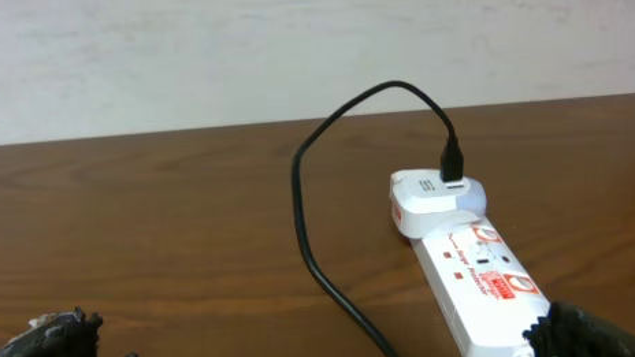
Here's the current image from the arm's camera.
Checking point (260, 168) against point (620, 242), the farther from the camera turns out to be point (260, 168).
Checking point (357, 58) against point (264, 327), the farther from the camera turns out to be point (357, 58).
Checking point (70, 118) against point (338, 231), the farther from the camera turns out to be point (70, 118).
